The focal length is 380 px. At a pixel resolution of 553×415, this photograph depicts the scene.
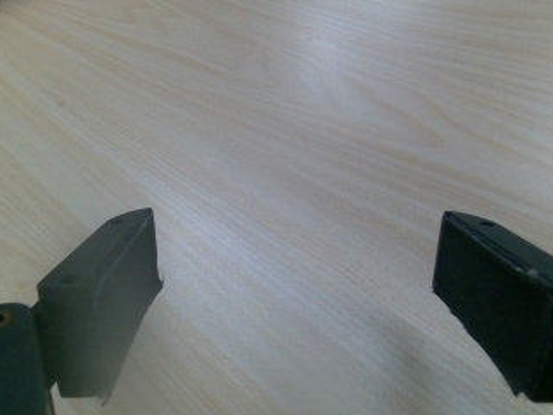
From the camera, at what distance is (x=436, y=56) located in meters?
0.213

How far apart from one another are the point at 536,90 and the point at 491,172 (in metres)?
0.061

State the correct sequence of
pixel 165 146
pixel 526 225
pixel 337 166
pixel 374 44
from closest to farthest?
pixel 526 225
pixel 337 166
pixel 165 146
pixel 374 44

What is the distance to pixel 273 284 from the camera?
146 mm

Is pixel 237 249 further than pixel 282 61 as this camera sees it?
No

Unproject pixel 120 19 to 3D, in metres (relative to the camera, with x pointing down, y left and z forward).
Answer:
(-0.145, 0.121, 0.285)

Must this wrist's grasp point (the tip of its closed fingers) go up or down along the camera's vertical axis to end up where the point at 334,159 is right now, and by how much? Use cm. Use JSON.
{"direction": "up", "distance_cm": 2.9}

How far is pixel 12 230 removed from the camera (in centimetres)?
17.6

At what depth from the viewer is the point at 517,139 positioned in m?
0.173

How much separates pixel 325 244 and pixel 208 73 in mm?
138

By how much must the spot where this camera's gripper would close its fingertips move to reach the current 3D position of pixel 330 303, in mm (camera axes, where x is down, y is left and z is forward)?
(29, -16, 27)

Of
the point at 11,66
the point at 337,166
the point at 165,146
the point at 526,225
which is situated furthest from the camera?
the point at 11,66

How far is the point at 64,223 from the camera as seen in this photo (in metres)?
0.175

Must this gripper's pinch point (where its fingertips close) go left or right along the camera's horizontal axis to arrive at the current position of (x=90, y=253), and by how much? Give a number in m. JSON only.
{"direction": "left", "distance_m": 0.042}

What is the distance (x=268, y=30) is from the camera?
0.249 meters

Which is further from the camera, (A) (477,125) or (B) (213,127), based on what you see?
(B) (213,127)

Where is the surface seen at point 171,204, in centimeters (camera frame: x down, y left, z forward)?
(-0.1, 4.9, 17.4)

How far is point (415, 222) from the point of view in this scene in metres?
0.155

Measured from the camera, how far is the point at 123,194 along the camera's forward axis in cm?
18.2

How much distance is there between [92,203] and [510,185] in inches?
7.44

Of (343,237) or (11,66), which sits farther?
(11,66)

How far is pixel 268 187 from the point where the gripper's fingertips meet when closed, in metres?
0.063

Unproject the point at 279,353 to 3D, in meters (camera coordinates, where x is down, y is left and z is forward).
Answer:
(0.051, -0.001, 0.131)

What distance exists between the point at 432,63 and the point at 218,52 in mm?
129

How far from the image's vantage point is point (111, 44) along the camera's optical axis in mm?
265

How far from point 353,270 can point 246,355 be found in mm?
51

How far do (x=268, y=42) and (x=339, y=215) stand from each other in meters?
0.139
